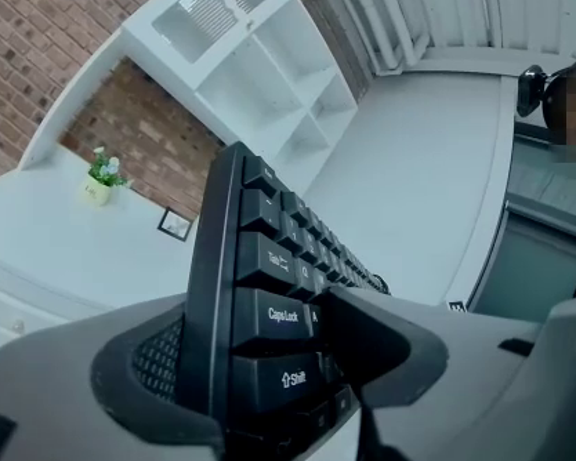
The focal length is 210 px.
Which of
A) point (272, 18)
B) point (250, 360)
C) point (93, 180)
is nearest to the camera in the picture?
point (250, 360)

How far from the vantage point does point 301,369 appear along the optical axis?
8.9 centimetres

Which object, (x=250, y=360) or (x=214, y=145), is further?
(x=214, y=145)

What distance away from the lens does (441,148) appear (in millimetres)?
999

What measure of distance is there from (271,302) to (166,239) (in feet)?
3.014

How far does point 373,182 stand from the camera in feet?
3.786

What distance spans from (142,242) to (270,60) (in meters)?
0.907

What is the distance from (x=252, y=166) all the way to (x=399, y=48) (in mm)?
1779

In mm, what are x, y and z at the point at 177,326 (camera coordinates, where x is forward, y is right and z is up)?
(77, -43, -40)

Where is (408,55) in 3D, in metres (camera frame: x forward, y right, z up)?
(0.960, 0.825, 1.081)

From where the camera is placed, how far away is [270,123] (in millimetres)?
887

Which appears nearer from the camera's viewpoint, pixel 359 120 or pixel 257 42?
pixel 257 42

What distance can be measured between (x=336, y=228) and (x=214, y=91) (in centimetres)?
93.7

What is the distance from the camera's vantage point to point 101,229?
0.618m

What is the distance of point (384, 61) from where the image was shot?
1096mm

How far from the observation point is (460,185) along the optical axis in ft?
2.942

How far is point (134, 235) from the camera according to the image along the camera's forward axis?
2.381ft

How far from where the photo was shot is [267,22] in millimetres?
671

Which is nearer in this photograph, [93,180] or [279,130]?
[93,180]

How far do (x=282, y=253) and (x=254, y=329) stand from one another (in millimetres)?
39

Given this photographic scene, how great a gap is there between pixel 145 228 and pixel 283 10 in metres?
1.128

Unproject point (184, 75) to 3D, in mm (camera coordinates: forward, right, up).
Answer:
(468, -313, 460)

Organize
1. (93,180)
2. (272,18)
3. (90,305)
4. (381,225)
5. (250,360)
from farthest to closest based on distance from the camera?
(381,225)
(272,18)
(93,180)
(90,305)
(250,360)
